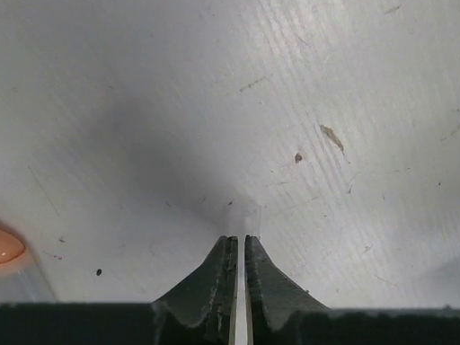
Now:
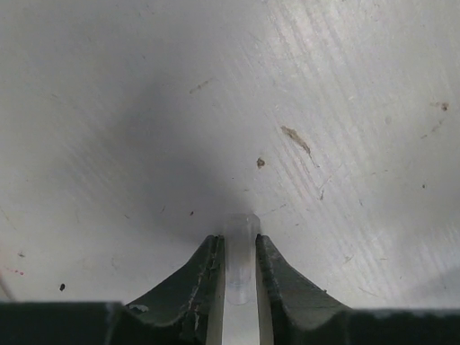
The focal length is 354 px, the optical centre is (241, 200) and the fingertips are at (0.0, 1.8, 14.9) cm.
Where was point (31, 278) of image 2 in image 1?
[70, 264]
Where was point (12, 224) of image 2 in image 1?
[56, 210]
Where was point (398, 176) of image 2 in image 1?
[418, 174]
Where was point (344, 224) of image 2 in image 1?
[367, 216]
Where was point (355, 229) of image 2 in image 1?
[376, 221]
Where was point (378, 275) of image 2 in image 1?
[393, 263]
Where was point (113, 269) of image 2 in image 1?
[150, 255]
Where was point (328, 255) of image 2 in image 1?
[350, 244]
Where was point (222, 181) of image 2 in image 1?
[261, 174]
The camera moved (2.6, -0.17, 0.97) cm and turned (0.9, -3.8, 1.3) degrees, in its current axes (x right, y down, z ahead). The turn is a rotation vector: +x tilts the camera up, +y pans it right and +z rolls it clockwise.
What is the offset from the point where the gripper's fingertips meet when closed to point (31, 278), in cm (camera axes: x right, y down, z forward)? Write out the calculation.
Same point in image 1: (70, 264)
Lens distortion: small
With the camera's turn undone = (70, 264) rotated by (-0.9, 3.8, -1.3) degrees = (99, 271)
Parallax in x = 99 - 31 = 68 px
Pixels from centre = 99 - 241 = -142 px
Depth = (focal length · move right - pixels from centre · move ahead) / parallax = (354 · 2.6 - (-142) · 0.97) / 68 = (920.4 - (-137.74)) / 68 = 1058.14 / 68 = 15.6 cm
Right of the camera ≈ -9.4 cm
Down from the camera ≈ 3.5 cm
From the fingertips = (right, down, depth) - fingertips = (-9.4, 3.5, 15.6) - (0.0, 1.8, 14.9) = (-9.4, 1.7, 0.7) cm
Would closing now pinch that exact spot? no
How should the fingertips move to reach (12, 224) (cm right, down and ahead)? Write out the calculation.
Same point in image 1: (56, 210)
Lens distortion: small
With the camera's turn undone = (56, 210) rotated by (-0.9, 3.8, -1.3) degrees = (85, 219)
Parallax in x = 85 - 12 = 73 px
Pixels from centre = 85 - 241 = -156 px
Depth = (focal length · move right - pixels from centre · move ahead) / parallax = (354 · 2.6 - (-156) · 0.97) / 73 = (920.4 - (-151.32)) / 73 = 1071.72 / 73 = 14.7 cm
Right of the camera ≈ -9.7 cm
Down from the camera ≈ 1.0 cm
From the fingertips = (right, down, depth) - fingertips = (-9.7, 1.0, 14.7) - (0.0, 1.8, 14.9) = (-9.7, -0.8, -0.2) cm
Would closing now pinch that exact spot? no
